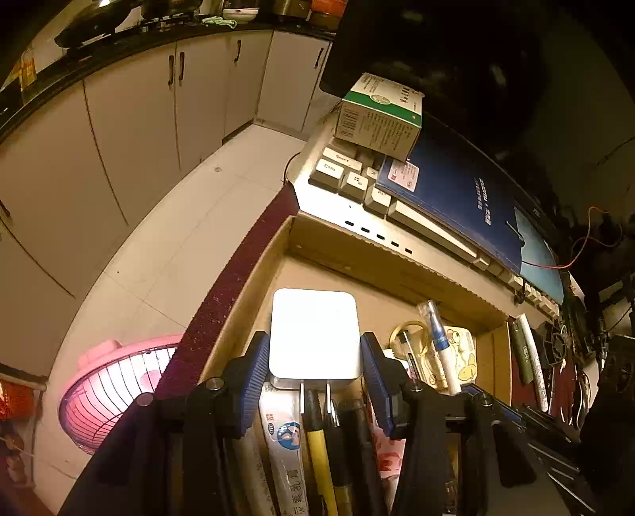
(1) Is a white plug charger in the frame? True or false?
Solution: true
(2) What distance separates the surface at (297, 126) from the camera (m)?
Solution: around 1.388 m
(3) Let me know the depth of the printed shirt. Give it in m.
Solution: not in the image
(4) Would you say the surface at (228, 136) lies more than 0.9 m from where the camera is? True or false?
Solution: true
